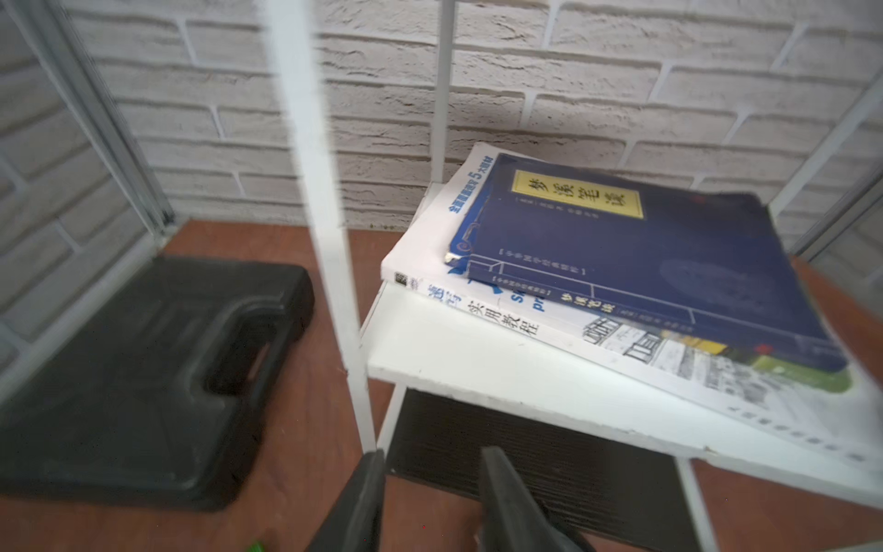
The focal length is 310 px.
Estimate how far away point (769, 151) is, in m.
0.456
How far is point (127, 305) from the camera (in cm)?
31.0
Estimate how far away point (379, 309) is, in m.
0.184
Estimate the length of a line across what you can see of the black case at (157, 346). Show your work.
Actual size ≈ 24.1 cm
Edge pixels: (145, 505), (164, 257)
Apparent size = √((164 - 145)² + (505 - 257)²) = 249 px
